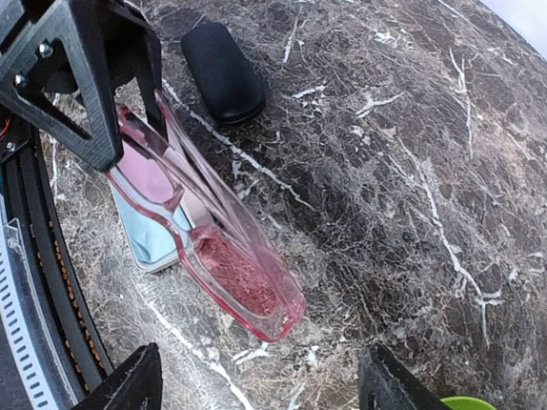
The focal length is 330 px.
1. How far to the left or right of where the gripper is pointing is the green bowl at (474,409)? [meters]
Probably 0.189 meters right.
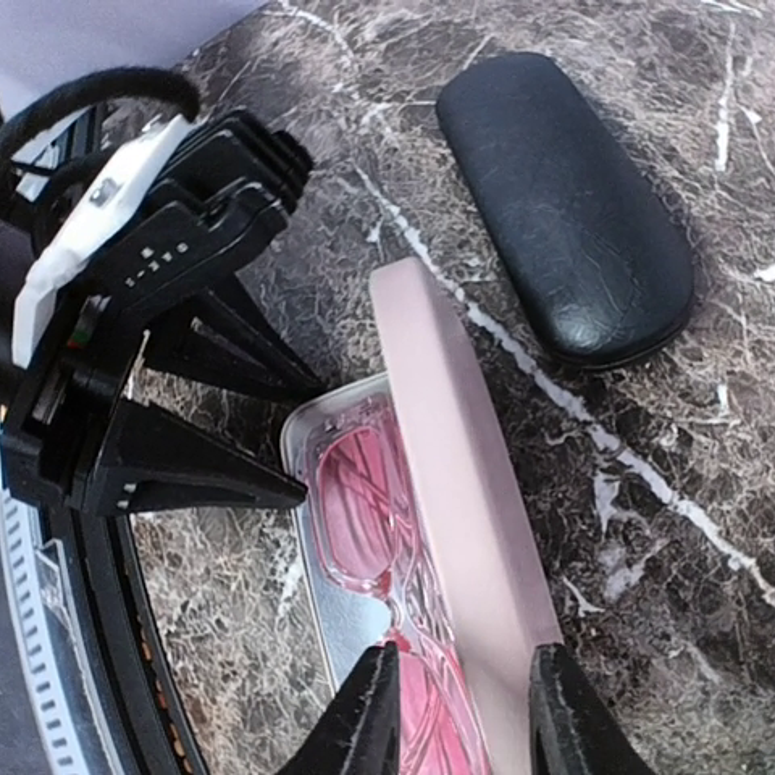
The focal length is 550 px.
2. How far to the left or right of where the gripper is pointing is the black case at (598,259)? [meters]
Probably 0.043 meters right.
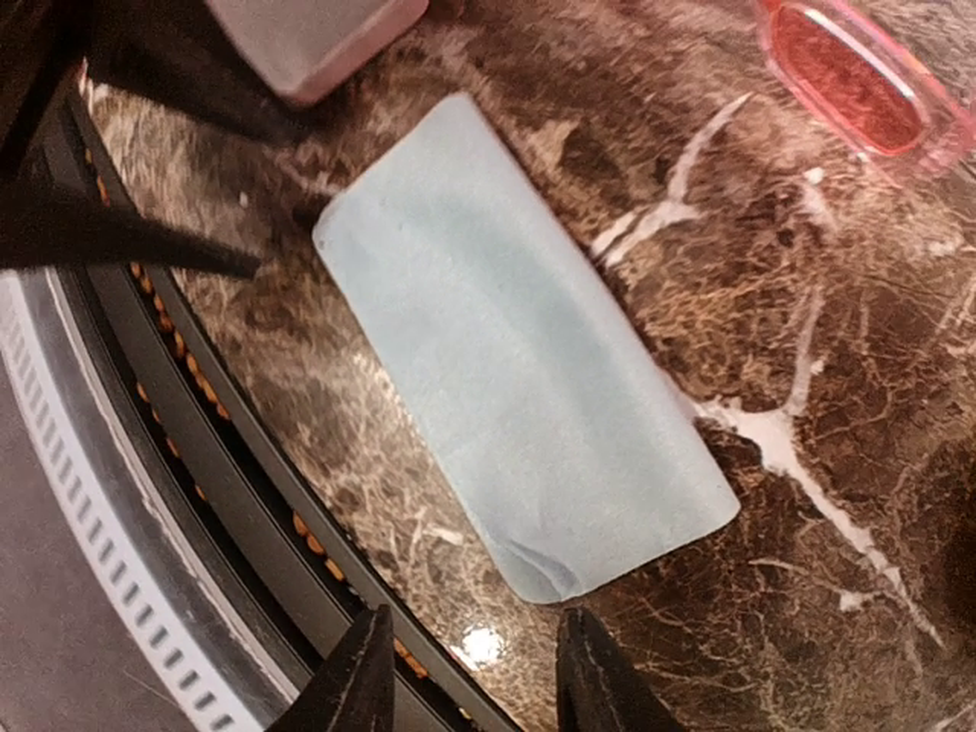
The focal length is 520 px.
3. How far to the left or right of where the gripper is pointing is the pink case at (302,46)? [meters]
Probably 0.066 meters left.
